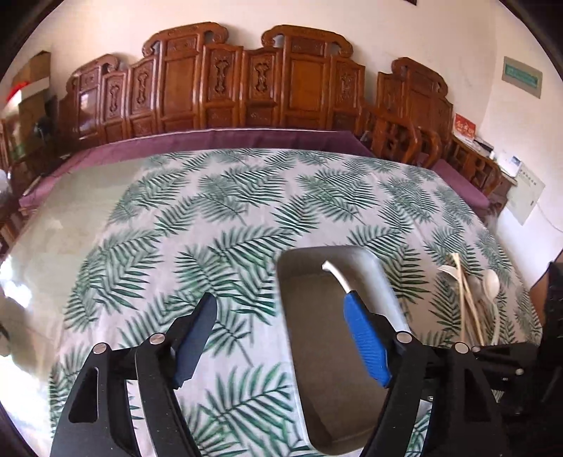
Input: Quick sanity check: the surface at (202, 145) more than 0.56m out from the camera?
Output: Yep.
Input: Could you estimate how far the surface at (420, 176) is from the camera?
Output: 0.575m.
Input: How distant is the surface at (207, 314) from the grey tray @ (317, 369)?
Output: 0.153m.
